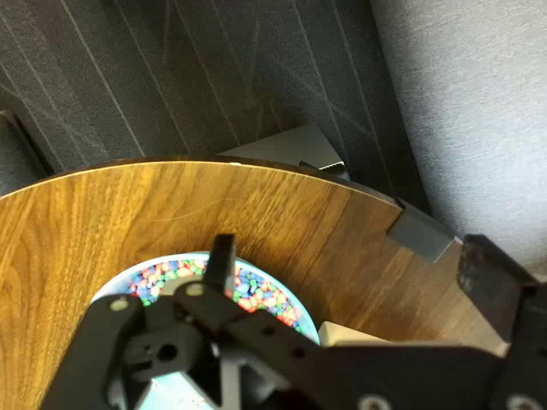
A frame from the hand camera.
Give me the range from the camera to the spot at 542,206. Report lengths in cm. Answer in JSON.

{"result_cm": 104.2}

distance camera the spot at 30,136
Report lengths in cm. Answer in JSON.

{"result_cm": 139.5}

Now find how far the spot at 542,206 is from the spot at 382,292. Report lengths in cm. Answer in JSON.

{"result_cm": 89.2}

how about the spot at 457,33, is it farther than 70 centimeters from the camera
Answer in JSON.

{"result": true}

